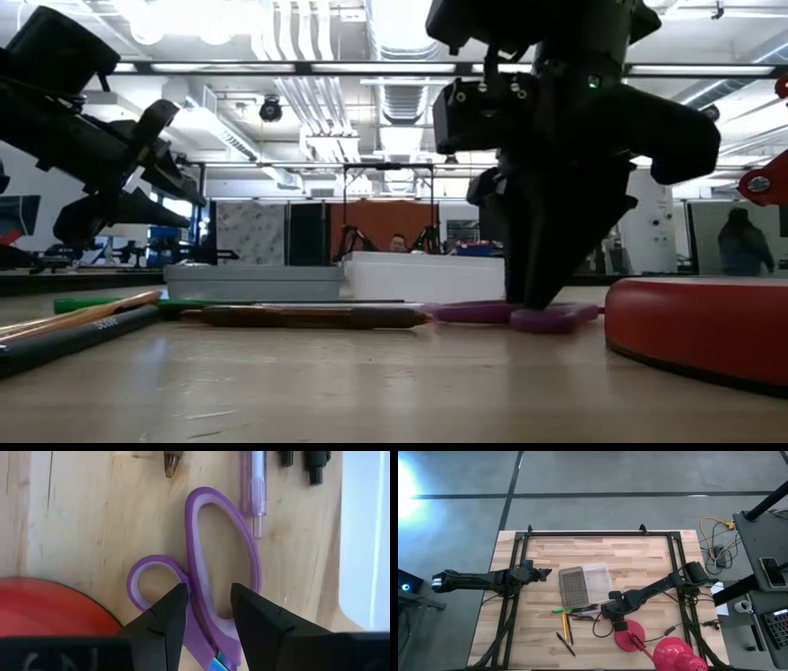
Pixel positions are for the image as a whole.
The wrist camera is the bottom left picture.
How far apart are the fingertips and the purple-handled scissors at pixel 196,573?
17 millimetres
